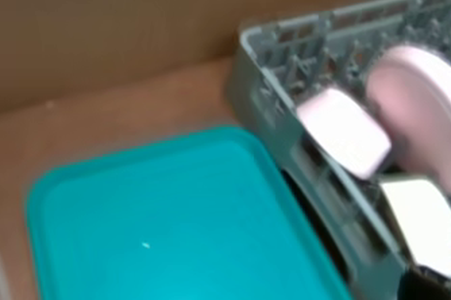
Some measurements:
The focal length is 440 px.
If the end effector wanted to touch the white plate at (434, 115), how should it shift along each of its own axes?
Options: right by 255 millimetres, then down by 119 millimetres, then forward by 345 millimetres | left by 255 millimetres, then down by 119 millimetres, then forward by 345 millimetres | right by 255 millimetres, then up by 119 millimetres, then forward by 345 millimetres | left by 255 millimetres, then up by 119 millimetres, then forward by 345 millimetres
right by 255 millimetres, then down by 119 millimetres, then forward by 345 millimetres

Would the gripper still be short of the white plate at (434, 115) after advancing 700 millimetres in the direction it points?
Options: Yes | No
No

